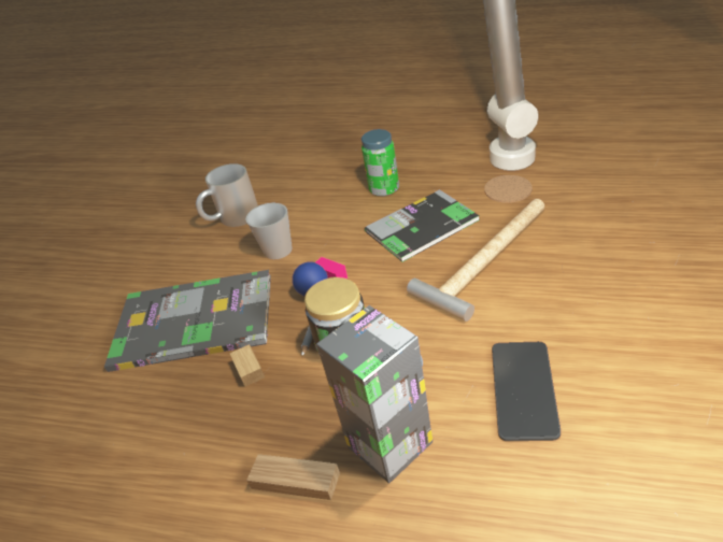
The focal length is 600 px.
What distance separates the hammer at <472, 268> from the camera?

37.2 inches

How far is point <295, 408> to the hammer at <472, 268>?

13.7 inches

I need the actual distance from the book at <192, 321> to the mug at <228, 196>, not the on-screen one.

10.7 inches

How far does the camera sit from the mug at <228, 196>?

44.8 inches

